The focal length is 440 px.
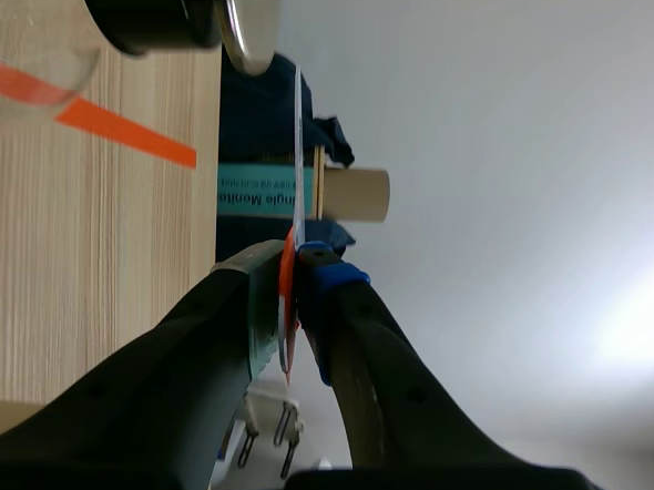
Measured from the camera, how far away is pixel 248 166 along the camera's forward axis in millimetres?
568

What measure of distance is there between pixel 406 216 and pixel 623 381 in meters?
1.145

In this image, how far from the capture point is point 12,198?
0.226 m

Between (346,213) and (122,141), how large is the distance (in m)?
0.350

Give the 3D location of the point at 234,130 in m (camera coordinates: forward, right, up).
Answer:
(0.538, -0.114, 0.142)

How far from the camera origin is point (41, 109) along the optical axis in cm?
14.0

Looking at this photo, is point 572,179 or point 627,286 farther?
point 627,286

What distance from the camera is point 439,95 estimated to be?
930mm

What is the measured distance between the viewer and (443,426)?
0.198ft

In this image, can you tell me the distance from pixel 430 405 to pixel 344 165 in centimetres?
59.3

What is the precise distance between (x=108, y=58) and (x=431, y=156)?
845 mm

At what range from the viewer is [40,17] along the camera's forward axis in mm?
114

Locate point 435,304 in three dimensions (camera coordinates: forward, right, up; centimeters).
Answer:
(142.0, 35.5, -19.5)

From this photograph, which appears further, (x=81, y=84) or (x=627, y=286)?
(x=627, y=286)

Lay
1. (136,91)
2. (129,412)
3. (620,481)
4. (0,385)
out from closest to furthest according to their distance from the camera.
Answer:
(129,412) → (0,385) → (136,91) → (620,481)

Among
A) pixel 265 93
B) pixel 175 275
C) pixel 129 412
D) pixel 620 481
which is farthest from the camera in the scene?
pixel 620 481

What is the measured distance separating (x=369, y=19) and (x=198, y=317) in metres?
0.891

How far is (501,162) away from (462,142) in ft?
0.365

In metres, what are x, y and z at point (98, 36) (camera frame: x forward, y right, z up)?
(0.121, -0.064, 0.059)

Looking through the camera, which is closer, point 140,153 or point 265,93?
point 140,153

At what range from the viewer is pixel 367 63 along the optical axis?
2.961 ft

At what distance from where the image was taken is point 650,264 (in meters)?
1.168

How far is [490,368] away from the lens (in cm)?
164.8
